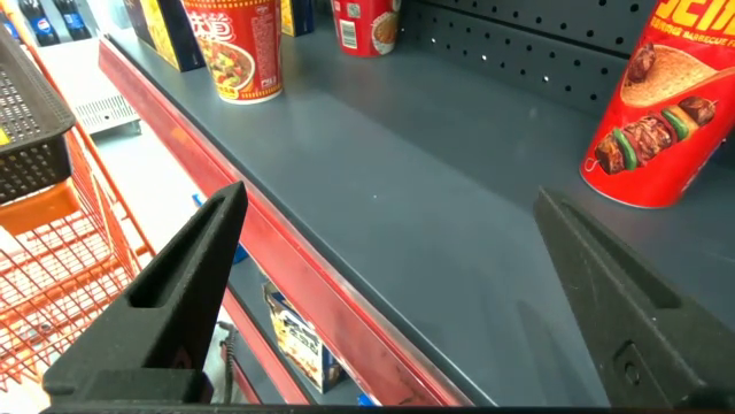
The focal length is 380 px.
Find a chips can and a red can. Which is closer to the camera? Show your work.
Chips can: at (670, 115), depth ≈ 22.9 cm
Red can: at (236, 24), depth ≈ 32.5 cm
Compare the depths: 22.9 < 32.5
Closer: chips can
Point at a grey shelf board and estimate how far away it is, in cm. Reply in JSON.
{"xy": [399, 153], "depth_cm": 32.2}
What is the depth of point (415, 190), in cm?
28.9
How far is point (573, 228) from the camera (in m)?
0.102
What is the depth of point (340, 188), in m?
0.290
